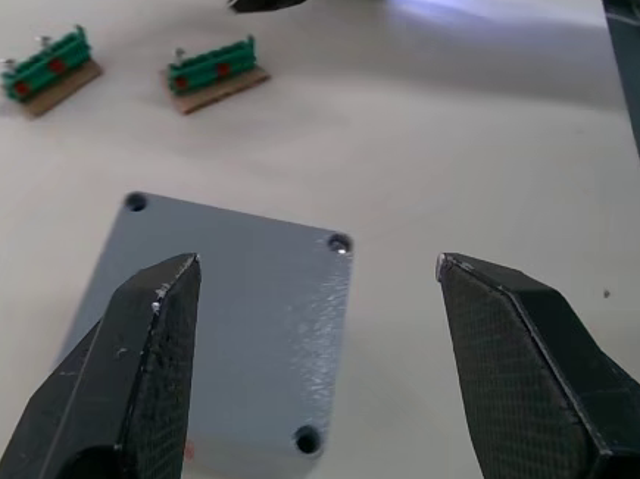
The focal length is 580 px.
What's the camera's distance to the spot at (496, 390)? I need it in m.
0.079m
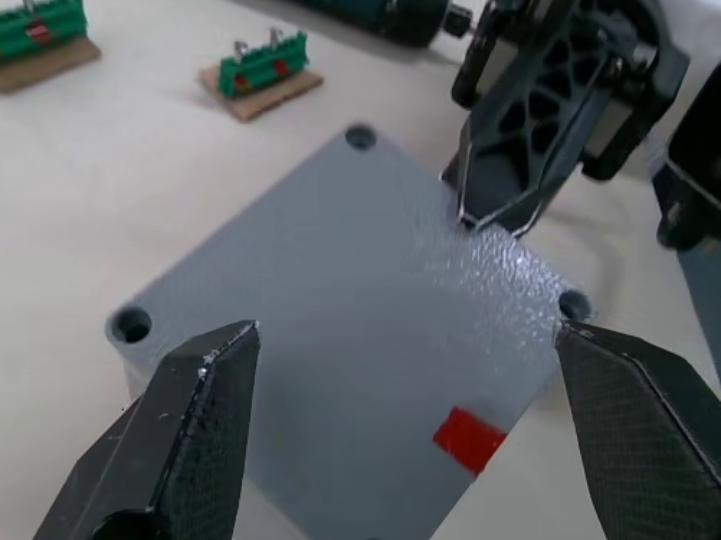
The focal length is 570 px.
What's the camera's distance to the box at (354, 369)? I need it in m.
0.110m
